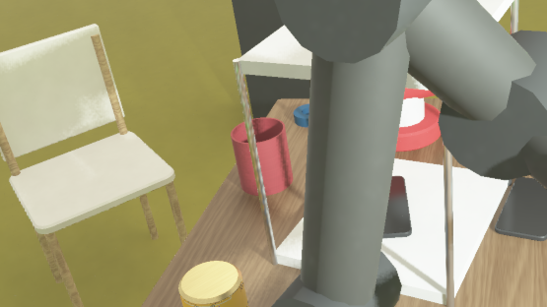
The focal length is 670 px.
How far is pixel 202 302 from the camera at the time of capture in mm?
737

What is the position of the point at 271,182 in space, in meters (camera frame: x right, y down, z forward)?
(-0.003, 0.048, 1.097)

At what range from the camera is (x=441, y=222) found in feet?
3.101

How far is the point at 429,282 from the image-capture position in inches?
33.12

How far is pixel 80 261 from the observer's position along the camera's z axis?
2.514 metres

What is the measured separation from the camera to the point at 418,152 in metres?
1.156

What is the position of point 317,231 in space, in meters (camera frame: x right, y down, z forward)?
(0.033, 0.059, 0.505)

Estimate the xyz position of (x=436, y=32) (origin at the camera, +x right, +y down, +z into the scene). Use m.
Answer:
(0.099, -0.074, 0.414)

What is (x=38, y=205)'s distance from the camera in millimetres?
2003

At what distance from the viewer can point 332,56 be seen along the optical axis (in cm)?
40.1

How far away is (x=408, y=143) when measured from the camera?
45.32 inches

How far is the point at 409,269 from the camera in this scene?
87.0 cm
